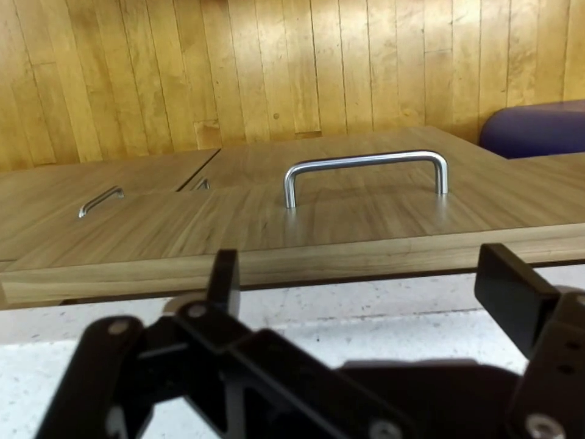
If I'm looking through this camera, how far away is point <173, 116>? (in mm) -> 984 mm
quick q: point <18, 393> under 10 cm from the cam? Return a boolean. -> False
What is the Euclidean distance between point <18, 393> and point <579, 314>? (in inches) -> 8.9 in
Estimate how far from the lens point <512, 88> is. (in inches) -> 37.2 in
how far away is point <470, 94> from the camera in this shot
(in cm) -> 95.1 cm
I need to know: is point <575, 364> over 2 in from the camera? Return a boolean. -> True
